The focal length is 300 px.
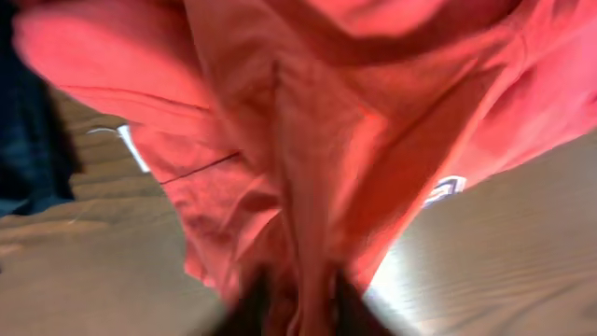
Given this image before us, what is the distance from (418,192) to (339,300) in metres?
0.122

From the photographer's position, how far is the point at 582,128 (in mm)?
194

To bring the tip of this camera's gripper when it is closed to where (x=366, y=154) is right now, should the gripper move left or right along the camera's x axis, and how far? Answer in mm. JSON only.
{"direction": "right", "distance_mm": 39}

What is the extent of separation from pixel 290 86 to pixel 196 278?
0.543ft

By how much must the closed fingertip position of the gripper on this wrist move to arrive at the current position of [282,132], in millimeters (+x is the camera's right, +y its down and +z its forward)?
(-9, -53, 68)

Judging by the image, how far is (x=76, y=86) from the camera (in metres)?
0.140

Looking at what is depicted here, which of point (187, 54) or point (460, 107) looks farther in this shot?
point (460, 107)

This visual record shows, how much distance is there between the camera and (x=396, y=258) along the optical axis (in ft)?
0.805

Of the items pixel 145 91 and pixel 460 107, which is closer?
pixel 145 91

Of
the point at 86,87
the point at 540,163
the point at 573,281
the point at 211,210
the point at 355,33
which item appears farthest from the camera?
the point at 573,281

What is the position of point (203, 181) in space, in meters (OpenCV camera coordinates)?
(-0.061, 0.008, 0.190)

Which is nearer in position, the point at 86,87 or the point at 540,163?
the point at 86,87

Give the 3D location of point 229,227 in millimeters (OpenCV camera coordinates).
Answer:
(-46, 39, 198)

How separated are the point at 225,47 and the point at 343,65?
0.063 meters

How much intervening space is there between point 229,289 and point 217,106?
12.4 centimetres

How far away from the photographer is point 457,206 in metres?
0.234

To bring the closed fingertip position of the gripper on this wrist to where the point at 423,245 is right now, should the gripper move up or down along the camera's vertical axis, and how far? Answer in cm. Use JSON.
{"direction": "down", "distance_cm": 2.8}

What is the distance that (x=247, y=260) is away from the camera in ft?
0.641

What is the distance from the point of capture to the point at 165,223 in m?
0.213

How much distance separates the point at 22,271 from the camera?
215 mm

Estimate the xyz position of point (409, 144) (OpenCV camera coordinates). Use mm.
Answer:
(62, -14, 175)

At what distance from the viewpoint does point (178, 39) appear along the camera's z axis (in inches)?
5.77

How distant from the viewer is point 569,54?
0.176 meters

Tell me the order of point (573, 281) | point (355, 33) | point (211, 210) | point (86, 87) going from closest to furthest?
point (86, 87), point (355, 33), point (211, 210), point (573, 281)

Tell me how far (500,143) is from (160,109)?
7.74 inches

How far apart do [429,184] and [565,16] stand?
12.3 centimetres

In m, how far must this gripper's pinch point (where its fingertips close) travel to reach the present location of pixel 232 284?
0.126
